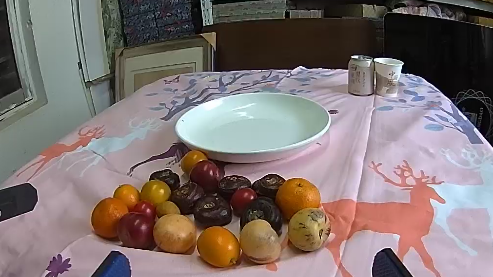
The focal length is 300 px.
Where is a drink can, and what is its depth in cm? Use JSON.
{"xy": [361, 65], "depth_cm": 63.6}
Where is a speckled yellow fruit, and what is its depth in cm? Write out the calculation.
Position in the image: (309, 224)
Edges: (287, 229), (330, 229)
Span in pixels = 330 - 287 = 43 px
Actual span ≈ 4.0 cm
Distance from the camera = focal length * actual span / span in pixels = 300 * 4.0 / 43 = 27.9 cm
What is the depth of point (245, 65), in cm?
149.9
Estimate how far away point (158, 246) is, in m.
0.270
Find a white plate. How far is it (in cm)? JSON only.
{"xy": [244, 127], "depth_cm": 52.7}
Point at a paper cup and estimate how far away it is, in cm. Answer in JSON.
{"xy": [387, 68], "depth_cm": 60.9}
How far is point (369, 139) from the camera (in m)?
0.459
